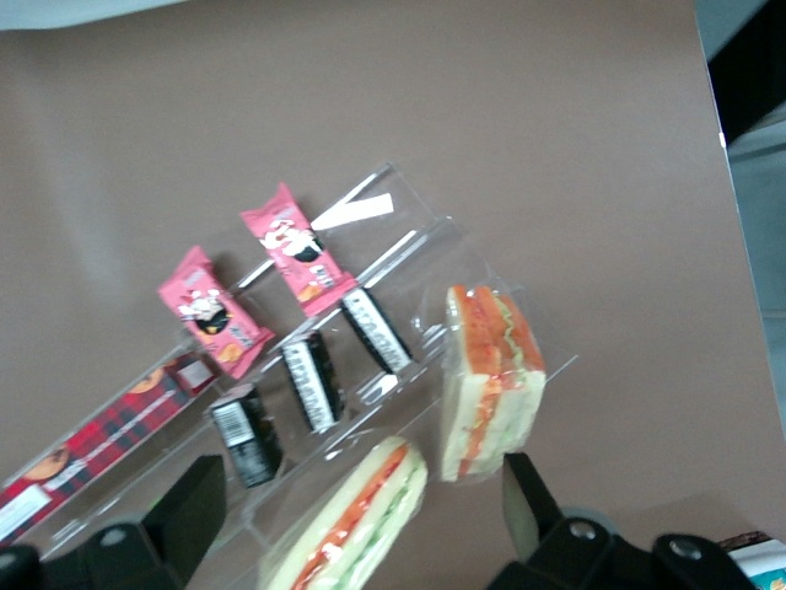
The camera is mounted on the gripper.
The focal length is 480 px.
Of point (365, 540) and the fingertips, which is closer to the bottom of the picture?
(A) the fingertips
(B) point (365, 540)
(B) point (365, 540)

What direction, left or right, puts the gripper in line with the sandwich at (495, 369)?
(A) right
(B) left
(A) right

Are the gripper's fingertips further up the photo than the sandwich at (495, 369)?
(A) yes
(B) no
(B) no

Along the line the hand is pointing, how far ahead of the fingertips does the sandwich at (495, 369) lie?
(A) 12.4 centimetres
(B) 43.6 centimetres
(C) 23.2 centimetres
(A) 12.4 centimetres

